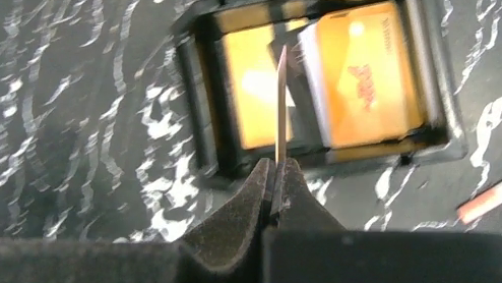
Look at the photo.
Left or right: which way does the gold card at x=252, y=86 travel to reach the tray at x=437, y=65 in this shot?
right
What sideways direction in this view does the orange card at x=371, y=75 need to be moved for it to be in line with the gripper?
left
